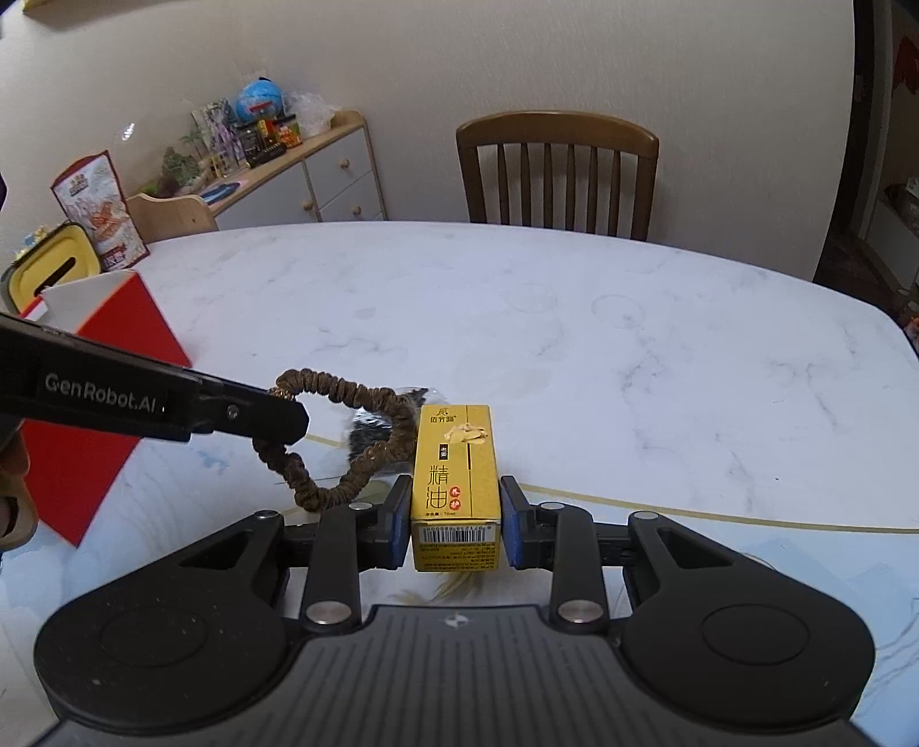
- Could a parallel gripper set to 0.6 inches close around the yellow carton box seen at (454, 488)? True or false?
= False.
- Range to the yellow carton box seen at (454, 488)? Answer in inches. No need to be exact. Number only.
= 5
